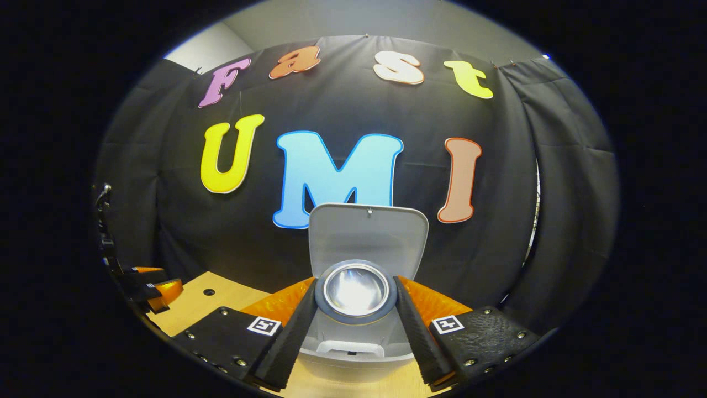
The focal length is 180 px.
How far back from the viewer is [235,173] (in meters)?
0.443

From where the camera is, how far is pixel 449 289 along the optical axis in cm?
52.5

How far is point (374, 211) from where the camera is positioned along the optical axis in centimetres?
24.9

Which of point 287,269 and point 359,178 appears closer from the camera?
point 359,178

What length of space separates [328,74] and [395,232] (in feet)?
1.898

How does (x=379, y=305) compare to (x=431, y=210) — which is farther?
(x=431, y=210)

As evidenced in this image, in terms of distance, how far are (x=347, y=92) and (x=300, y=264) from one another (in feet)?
1.974

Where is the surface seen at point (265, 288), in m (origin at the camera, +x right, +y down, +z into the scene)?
(-0.325, 0.344, 0.510)

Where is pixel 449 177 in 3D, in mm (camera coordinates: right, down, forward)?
(273, -89, 451)

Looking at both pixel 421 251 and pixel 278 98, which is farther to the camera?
pixel 278 98

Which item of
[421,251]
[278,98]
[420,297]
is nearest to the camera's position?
[420,297]

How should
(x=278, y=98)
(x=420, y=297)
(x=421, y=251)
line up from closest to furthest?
(x=420, y=297)
(x=421, y=251)
(x=278, y=98)

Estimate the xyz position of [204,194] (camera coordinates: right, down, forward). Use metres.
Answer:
(-0.534, -0.038, 0.453)

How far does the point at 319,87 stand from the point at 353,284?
58.3cm

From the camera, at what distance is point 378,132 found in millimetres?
435

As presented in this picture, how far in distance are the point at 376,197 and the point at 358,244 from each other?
20.0 cm

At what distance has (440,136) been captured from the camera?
1.433ft

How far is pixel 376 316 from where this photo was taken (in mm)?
105

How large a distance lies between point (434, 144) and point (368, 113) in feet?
0.697

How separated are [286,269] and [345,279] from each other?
44.9 cm

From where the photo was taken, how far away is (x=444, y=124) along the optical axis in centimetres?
43.4

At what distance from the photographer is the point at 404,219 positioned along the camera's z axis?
9.76 inches

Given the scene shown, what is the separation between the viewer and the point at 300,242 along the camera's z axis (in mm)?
468
